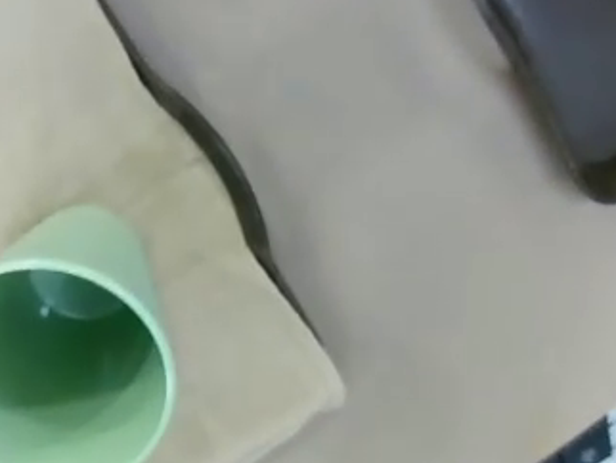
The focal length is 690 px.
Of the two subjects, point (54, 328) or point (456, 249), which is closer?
point (54, 328)

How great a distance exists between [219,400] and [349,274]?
106 mm

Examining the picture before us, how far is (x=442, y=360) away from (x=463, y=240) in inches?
3.20

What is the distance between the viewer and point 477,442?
48.0 cm

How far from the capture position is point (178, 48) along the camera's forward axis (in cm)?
35.1

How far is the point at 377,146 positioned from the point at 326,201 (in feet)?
0.145

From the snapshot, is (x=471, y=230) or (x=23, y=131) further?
(x=471, y=230)

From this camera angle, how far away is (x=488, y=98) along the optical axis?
416 mm

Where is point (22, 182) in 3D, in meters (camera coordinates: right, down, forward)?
(-0.140, -0.025, 0.323)

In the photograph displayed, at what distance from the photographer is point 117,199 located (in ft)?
1.119

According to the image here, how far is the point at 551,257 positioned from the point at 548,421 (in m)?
0.131

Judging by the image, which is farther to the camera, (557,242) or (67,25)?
(557,242)

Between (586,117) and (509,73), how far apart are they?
69mm

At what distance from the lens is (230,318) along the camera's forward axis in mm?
377

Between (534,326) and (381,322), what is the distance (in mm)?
122

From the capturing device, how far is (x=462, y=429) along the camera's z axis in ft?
1.548

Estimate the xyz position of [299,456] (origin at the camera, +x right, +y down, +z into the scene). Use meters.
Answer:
(-0.003, 0.145, 0.435)

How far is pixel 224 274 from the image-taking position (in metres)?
0.373

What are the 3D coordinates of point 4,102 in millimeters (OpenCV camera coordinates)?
(-146, -65, 313)

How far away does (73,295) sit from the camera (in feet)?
1.094

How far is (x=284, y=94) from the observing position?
1.231 feet
